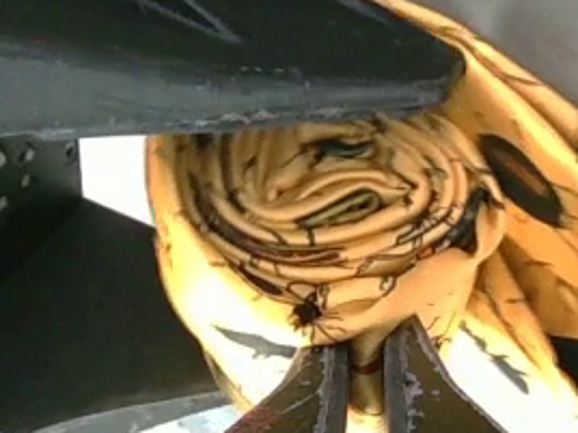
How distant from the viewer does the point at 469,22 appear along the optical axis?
0.449 feet

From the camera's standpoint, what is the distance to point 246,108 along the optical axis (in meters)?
0.120

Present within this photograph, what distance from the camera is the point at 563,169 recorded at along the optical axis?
12.5cm

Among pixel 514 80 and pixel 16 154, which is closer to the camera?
pixel 514 80

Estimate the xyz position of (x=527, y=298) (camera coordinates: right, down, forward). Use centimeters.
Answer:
(4.4, 1.5, 15.1)

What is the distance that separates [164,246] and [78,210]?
0.078 m

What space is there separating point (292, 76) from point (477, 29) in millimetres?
36

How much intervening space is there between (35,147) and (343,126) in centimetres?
8.0

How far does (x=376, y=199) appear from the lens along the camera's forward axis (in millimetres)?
136

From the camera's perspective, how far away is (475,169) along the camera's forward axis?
13.4cm

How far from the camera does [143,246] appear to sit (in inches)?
8.08

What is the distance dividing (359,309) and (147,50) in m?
0.049

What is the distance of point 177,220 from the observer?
13.8 centimetres

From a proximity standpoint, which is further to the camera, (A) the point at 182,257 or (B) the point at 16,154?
(B) the point at 16,154

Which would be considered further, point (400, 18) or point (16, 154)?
point (16, 154)

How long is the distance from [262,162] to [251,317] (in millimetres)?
27

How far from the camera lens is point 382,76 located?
0.406 feet

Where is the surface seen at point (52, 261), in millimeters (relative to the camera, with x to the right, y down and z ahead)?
(-53, 10, 202)

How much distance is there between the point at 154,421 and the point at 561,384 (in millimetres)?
84

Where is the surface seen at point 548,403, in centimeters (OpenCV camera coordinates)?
(5.2, 3.7, 16.3)

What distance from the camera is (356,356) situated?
118 millimetres
